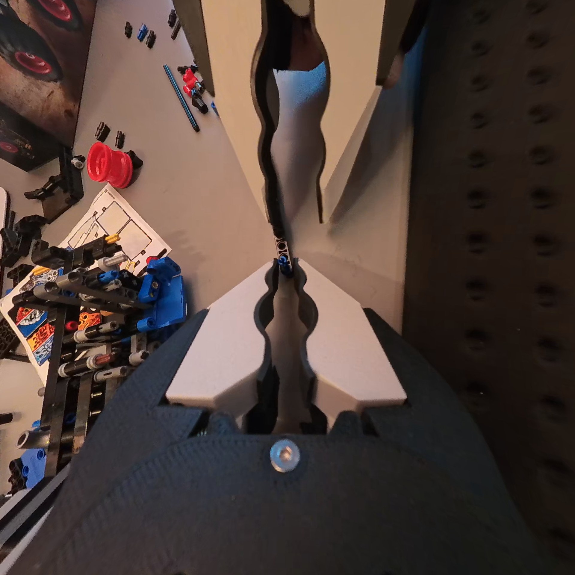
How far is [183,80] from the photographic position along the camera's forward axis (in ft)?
0.735

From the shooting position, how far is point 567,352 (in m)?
0.092

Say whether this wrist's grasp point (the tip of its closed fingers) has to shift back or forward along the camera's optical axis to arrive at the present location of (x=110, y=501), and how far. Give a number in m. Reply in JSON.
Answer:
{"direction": "back", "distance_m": 0.109}

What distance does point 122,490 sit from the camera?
4.4 centimetres

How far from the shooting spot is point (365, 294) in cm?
13.8

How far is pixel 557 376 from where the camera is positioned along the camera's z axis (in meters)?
0.092

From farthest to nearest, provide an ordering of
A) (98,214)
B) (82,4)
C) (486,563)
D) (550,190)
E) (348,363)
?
(82,4)
(98,214)
(550,190)
(348,363)
(486,563)

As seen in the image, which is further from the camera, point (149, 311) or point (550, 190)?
point (149, 311)

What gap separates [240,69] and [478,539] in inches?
6.17

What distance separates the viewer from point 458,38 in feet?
0.435

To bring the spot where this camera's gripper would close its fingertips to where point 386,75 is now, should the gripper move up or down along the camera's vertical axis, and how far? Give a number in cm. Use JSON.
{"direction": "up", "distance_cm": 6.6}

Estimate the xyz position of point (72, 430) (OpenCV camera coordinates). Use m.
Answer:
(-0.102, 0.068, 0.115)

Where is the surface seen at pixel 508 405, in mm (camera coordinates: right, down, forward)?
(86, 46, 94)

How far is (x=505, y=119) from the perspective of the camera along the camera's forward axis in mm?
116

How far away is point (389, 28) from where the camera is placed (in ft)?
0.282

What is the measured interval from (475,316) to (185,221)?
0.192m

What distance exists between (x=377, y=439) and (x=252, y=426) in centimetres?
10.6

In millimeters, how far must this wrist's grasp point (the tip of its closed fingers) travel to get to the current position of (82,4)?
419

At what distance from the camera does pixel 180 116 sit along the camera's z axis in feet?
0.704

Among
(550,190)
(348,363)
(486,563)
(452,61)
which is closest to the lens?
(486,563)

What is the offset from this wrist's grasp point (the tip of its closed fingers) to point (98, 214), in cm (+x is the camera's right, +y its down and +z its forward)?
(-17.0, -5.0, 6.4)

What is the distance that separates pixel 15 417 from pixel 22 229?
6.48 inches

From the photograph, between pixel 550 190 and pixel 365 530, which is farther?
pixel 550 190

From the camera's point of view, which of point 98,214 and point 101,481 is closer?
point 101,481

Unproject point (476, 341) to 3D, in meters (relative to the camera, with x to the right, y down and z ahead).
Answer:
(0.080, 0.023, 0.102)

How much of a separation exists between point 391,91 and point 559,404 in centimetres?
19.0

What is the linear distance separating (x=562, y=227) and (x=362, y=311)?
93mm
